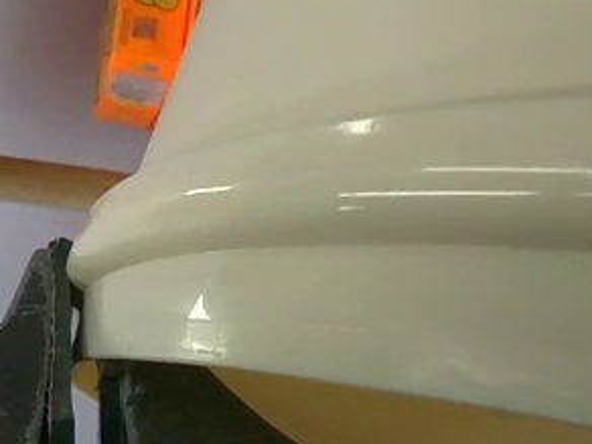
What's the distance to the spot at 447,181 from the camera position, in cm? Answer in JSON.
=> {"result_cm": 7.8}
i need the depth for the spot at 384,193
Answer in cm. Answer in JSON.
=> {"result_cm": 8.1}
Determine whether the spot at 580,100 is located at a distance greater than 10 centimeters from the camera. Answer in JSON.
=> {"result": false}
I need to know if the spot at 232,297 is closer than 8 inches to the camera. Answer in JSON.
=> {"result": true}
